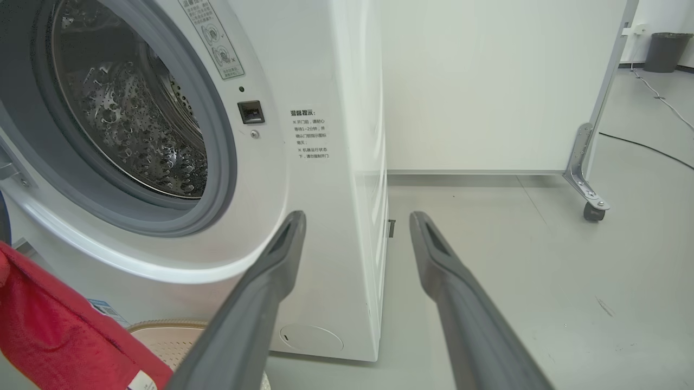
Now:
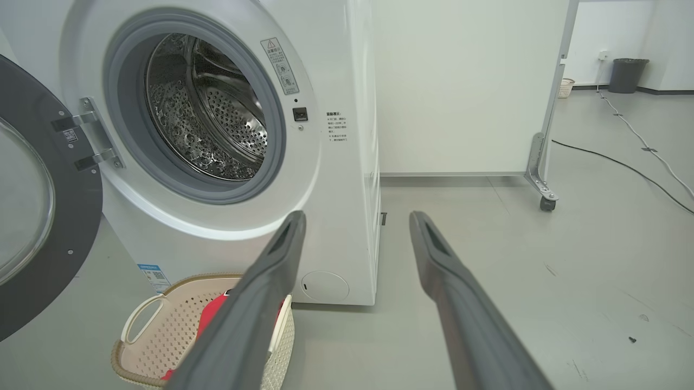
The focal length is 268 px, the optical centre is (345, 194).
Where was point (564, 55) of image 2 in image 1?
[628, 23]
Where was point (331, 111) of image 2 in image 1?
[298, 108]
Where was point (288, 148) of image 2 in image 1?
[240, 164]
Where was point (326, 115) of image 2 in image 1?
[291, 115]
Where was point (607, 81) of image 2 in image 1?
[643, 58]
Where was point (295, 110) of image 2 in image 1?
[242, 106]
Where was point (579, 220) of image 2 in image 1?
[634, 234]
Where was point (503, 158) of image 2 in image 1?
[539, 154]
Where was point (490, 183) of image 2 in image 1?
[519, 182]
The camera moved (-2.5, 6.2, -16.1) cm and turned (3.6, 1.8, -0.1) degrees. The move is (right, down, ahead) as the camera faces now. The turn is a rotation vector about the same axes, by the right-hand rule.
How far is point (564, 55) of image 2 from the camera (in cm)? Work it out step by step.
Match in image 1: (628, 23)
Lens distortion: too large to triangulate
Depth ≈ 77.6 cm
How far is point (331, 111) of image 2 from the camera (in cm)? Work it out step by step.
Match in image 1: (298, 108)
Lens distortion: small
Without the rotation = (298, 108) rotated by (-3.6, -1.8, 0.1) degrees = (290, 126)
Parallax in x = 290 − 331 = -41 px
Pixels from centre = 290 − 345 = -55 px
Depth = (focal length × move right − pixels from centre × move ahead) ÷ parallax = (268 × (-2.5) − (-55) × (-16.1)) ÷ (-41) = (-670 − 885.5) ÷ (-41) = -1555.5 ÷ (-41) = 37.9 cm
